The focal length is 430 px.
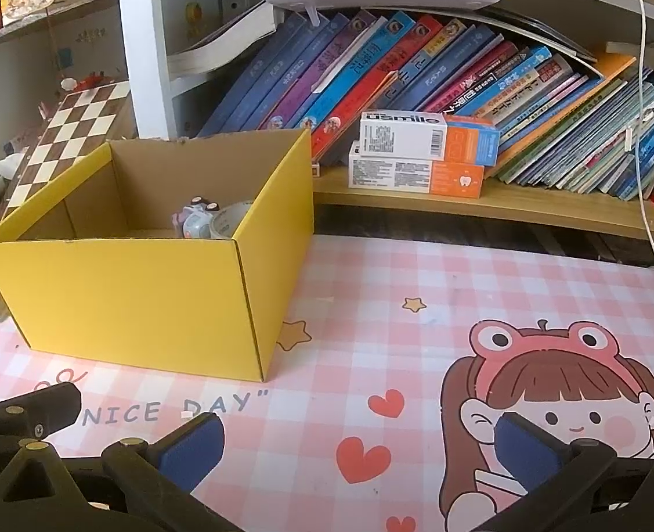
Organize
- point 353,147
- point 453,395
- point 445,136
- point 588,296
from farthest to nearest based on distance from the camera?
point 353,147, point 445,136, point 588,296, point 453,395

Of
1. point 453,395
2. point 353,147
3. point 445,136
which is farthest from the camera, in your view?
point 353,147

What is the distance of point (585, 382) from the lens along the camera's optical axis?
0.935 feet

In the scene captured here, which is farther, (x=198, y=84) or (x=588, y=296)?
(x=198, y=84)

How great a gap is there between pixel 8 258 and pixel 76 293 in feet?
0.23

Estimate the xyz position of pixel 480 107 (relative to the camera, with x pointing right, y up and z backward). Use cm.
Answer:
(16.9, 18.3, -44.5)

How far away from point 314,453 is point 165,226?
342 millimetres

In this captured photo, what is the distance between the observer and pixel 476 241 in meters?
0.51

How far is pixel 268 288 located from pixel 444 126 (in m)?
0.25

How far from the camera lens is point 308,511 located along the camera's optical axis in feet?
0.72

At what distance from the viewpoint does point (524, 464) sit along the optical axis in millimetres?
100

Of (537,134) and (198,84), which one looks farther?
(198,84)

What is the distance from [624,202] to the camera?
46.7 centimetres

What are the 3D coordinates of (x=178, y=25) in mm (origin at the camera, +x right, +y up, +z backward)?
(-191, 309, -467)

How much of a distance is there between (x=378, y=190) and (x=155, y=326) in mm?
280

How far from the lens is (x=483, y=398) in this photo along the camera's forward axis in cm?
28.2

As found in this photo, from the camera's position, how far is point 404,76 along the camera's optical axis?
44.9 cm

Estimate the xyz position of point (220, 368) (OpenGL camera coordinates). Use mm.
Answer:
(-77, -72, -297)

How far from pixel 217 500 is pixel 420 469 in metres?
0.13

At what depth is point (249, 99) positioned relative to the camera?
0.49m

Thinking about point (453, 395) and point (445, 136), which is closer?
point (453, 395)

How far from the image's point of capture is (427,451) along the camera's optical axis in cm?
24.9

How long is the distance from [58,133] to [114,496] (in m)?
0.54
